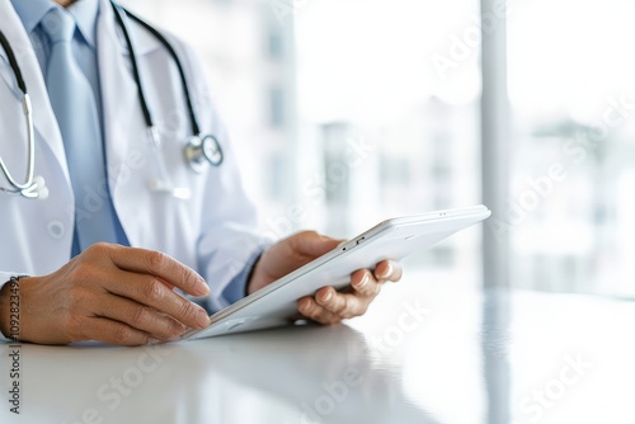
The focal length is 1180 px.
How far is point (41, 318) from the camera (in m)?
0.995
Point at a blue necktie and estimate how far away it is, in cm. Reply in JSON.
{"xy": [78, 135], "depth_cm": 124.2}
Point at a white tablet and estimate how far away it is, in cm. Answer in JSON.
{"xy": [339, 268], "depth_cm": 103.2}
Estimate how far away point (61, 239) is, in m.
1.170
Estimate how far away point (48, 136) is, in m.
1.176
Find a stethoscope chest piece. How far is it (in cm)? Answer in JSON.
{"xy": [203, 152], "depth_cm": 131.8}
